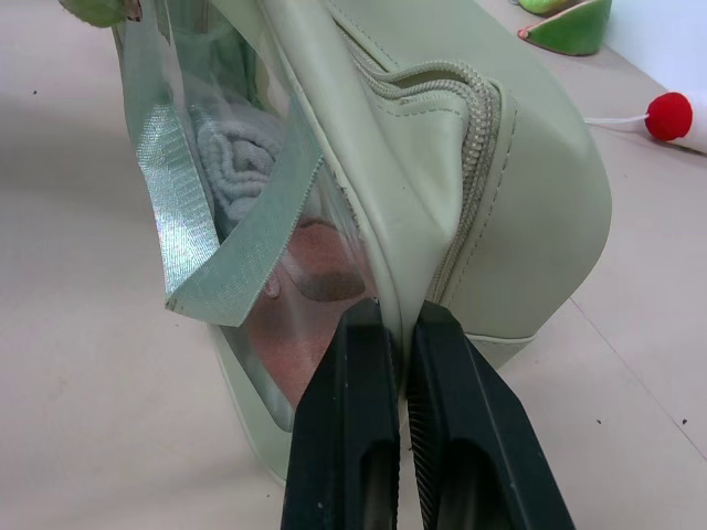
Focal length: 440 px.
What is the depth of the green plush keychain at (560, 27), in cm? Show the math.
Actual span ≈ 10.1 cm
Edge pixels: (528, 27), (605, 27)
Span in pixels = 605 − 528 = 77 px
Distance from the camera = focal length × actual span / span in pixels = 440 × 10.1 / 77 = 57.7 cm
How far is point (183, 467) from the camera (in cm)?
17.0
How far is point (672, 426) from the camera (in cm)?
22.6
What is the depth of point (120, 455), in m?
0.168
